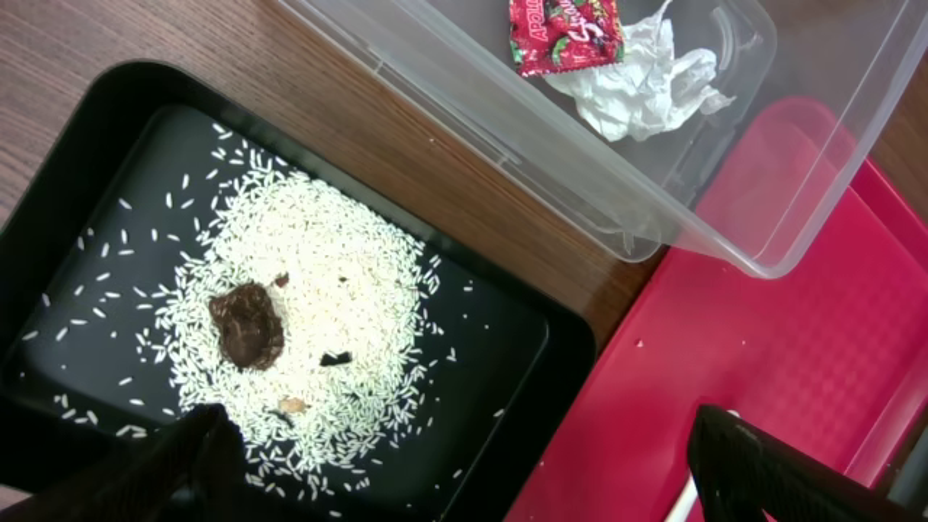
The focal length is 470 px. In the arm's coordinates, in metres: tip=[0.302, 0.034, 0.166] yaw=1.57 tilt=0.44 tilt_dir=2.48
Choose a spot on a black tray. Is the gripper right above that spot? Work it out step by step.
Black tray: pixel (137, 139)
Spot straight below the gripper: (375, 288)
Error right in the picture ≈ -0.111 m
Error up in the picture ≈ 0.075 m
Picture right, in the arm's axes = (cos(yaw), sin(yaw)) = (cos(1.57), sin(1.57)) = (0.001, 1.000)
Picture up, in the arm's axes = (-sin(yaw), cos(yaw)) = (-1.000, 0.001)
Move = error right * picture right + error up * picture up = -0.111 * (0.001, 1.000) + 0.075 * (-1.000, 0.001) = (-0.075, -0.111) m
Goal = tip + move = (0.302, 0.034) + (-0.075, -0.111) = (0.227, -0.077) m
Distance to move = sqrt((-0.075)^2 + (-0.111)^2) = 0.134 m
Lined up (within 0.02 m)? 0.134 >= 0.02, so no
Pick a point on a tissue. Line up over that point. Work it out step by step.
Tissue: pixel (640, 96)
Spot straight below the gripper: (375, 288)
Error right in the picture ≈ 0.133 m
Error up in the picture ≈ 0.104 m
Picture right, in the arm's axes = (cos(yaw), sin(yaw)) = (cos(1.57), sin(1.57)) = (0.001, 1.000)
Picture up, in the arm's axes = (-sin(yaw), cos(yaw)) = (-1.000, 0.001)
Move = error right * picture right + error up * picture up = 0.133 * (0.001, 1.000) + 0.104 * (-1.000, 0.001) = (-0.104, 0.133) m
Goal = tip + move = (0.302, 0.034) + (-0.104, 0.133) = (0.198, 0.167) m
Distance to move = sqrt((-0.104)^2 + 0.133^2) = 0.169 m
Lined up before the move (within 0.02 m)? 0.169 >= 0.02, so no
